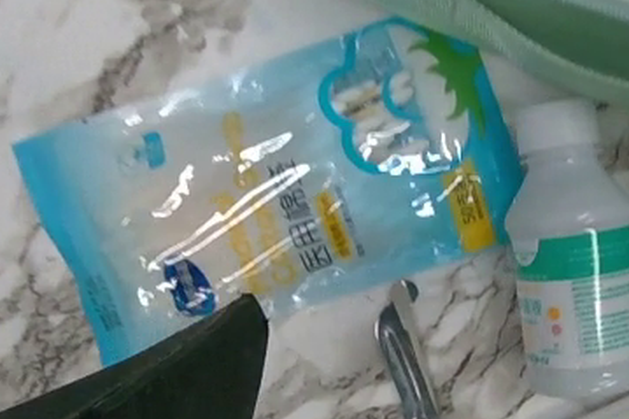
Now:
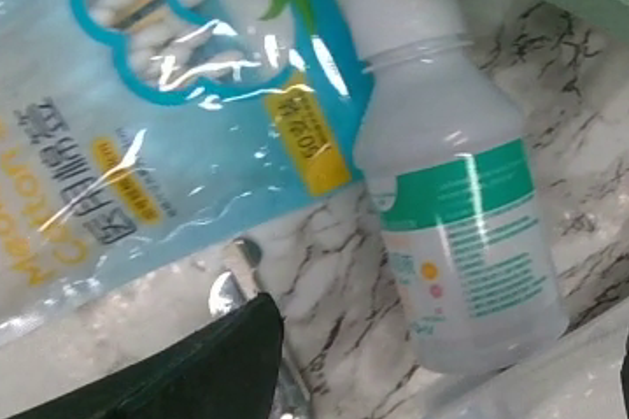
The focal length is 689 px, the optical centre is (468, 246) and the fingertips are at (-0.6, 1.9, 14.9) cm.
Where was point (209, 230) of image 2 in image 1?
[383, 270]
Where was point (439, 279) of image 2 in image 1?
[560, 321]
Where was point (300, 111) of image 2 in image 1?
[465, 188]
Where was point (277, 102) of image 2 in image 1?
[450, 179]
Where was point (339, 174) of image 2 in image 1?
[486, 238]
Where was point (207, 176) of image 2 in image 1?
[391, 229]
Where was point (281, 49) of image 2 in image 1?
[457, 141]
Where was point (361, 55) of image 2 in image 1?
[521, 151]
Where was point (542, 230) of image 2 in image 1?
out of view
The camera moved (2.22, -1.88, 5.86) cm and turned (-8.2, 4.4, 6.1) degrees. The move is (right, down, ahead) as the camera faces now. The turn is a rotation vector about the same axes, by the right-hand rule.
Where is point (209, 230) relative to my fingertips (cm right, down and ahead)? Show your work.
Match in image 1: (383, 270)
Lens distortion: small
With the camera's turn undone = (383, 270) rotated by (8.2, -4.4, -6.1) degrees = (326, 183)
Disparity in x = 326 - 209 = 117 px
Pixels from centre = 326 - 468 = -142 px
Depth = (focal length · move right - pixels from centre · move ahead) / disparity = (689 · 2.22 - (-142) · 5.86) / 117 = (1529.58 - (-832.12)) / 117 = 2361.7 / 117 = 20.2 cm
Right of the camera = (x - centre x) · depth / focal length = (209 - 468) · 20.2 / 689 = -7.6 cm
Down from the camera = (y - centre y) · depth / focal length = (230 - 246) · 20.2 / 689 = -0.5 cm
Offset = (right, down, depth) - fingertips = (-7.6, -0.5, 20.2) - (-0.6, 1.9, 14.9) = (-7.0, -2.4, 5.3) cm
If I closed now, would that point be between the fingertips? no
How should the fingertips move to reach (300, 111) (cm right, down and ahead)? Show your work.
Match in image 1: (465, 188)
Lens distortion: small
With the camera's turn undone = (465, 188) rotated by (8.2, -4.4, -6.1) degrees = (400, 90)
Disparity in x = 400 - 300 = 100 px
Pixels from centre = 400 - 468 = -68 px
Depth = (focal length · move right - pixels from centre · move ahead) / disparity = (689 · 2.22 - (-68) · 5.86) / 100 = (1529.58 - (-398.48)) / 100 = 1928.06 / 100 = 19.3 cm
Right of the camera = (x - centre x) · depth / focal length = (300 - 468) · 19.3 / 689 = -4.7 cm
Down from the camera = (y - centre y) · depth / focal length = (111 - 246) · 19.3 / 689 = -3.8 cm
Offset = (right, down, depth) - fingertips = (-4.7, -3.8, 19.3) - (-0.6, 1.9, 14.9) = (-4.1, -5.7, 4.4) cm
If I closed now, would that point be between the fingertips? no
